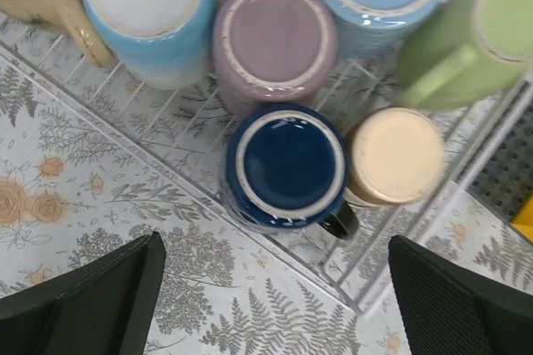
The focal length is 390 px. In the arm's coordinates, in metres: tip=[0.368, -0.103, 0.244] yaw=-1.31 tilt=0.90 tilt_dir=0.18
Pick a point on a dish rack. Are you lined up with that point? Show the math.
Dish rack: pixel (172, 127)
Where the gripper would land if lowered straight down: (260, 223)
Offset right in the image ≈ -0.078 m
Offset up in the image ≈ 0.085 m
Image right, in the arm's axes = (cos(yaw), sin(yaw)) = (cos(-1.31), sin(-1.31)) = (0.258, -0.966)
Image up, in the arm's axes = (-sin(yaw), cos(yaw)) = (0.966, 0.258)
Move = offset right × image right + offset up × image up = -0.078 × (0.258, -0.966) + 0.085 × (0.966, 0.258) = (0.062, 0.097) m
Target = tip + move = (0.368, -0.103) + (0.062, 0.097) = (0.430, -0.006) m
Distance to move = √(0.062² + 0.097²) = 0.115 m
Lined up (within 0.02 m)? 0.115 ≥ 0.02, so no
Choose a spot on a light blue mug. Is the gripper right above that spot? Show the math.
Light blue mug: pixel (380, 0)
Where the gripper would land if lowered straight down: (260, 223)
Offset right in the image ≈ 0.080 m
Offset up in the image ≈ 0.148 m
Image right, in the arm's axes = (cos(yaw), sin(yaw)) = (cos(-1.31), sin(-1.31)) = (0.258, -0.966)
Image up, in the arm's axes = (-sin(yaw), cos(yaw)) = (0.966, 0.258)
Move = offset right × image right + offset up × image up = 0.080 × (0.258, -0.966) + 0.148 × (0.966, 0.258) = (0.164, -0.039) m
Target = tip + move = (0.368, -0.103) + (0.164, -0.039) = (0.532, -0.142) m
Distance to move = √(0.164² + (-0.039)²) = 0.169 m
Lined up (within 0.02 m)? 0.169 ≥ 0.02, so no
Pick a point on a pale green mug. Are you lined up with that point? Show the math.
Pale green mug: pixel (484, 36)
Where the gripper would land if lowered straight down: (260, 223)
Offset right in the image ≈ 0.142 m
Offset up in the image ≈ 0.120 m
Image right, in the arm's axes = (cos(yaw), sin(yaw)) = (cos(-1.31), sin(-1.31)) = (0.258, -0.966)
Image up, in the arm's axes = (-sin(yaw), cos(yaw)) = (0.966, 0.258)
Move = offset right × image right + offset up × image up = 0.142 × (0.258, -0.966) + 0.120 × (0.966, 0.258) = (0.153, -0.106) m
Target = tip + move = (0.368, -0.103) + (0.153, -0.106) = (0.521, -0.209) m
Distance to move = √(0.153² + (-0.106)²) = 0.186 m
Lined up (within 0.02 m)? 0.186 ≥ 0.02, so no
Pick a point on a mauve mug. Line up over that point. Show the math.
Mauve mug: pixel (273, 47)
Where the gripper would land if lowered straight down: (260, 223)
Offset right in the image ≈ 0.009 m
Offset up in the image ≈ 0.114 m
Image right, in the arm's axes = (cos(yaw), sin(yaw)) = (cos(-1.31), sin(-1.31)) = (0.258, -0.966)
Image up, in the arm's axes = (-sin(yaw), cos(yaw)) = (0.966, 0.258)
Move = offset right × image right + offset up × image up = 0.009 × (0.258, -0.966) + 0.114 × (0.966, 0.258) = (0.112, 0.021) m
Target = tip + move = (0.368, -0.103) + (0.112, 0.021) = (0.480, -0.082) m
Distance to move = √(0.112² + 0.021²) = 0.114 m
Lined up before the move (within 0.02 m)? 0.114 ≥ 0.02, so no
